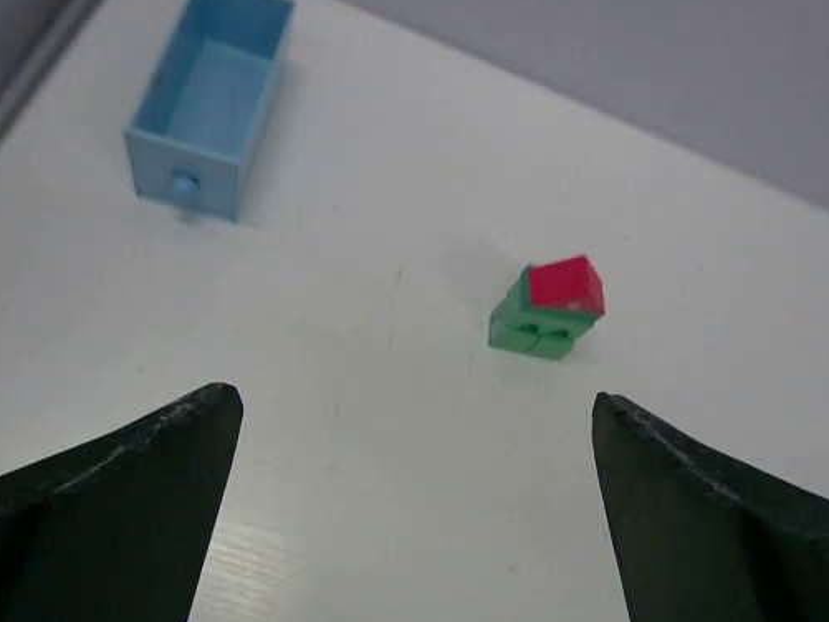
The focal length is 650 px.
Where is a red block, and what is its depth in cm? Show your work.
Position in the image: (568, 283)
Opposite edges: (564, 260), (568, 309)
Apparent size = √((568 - 564)² + (309 - 260)²) = 49 px
Actual size ≈ 3.3 cm
Depth = focal length · actual size / apparent size = 650 · 3.3 / 49 = 43.8 cm
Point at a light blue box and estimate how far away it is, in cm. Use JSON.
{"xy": [224, 133], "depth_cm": 49.9}
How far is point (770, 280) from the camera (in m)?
0.63
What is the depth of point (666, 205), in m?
0.62
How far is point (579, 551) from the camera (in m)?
0.46
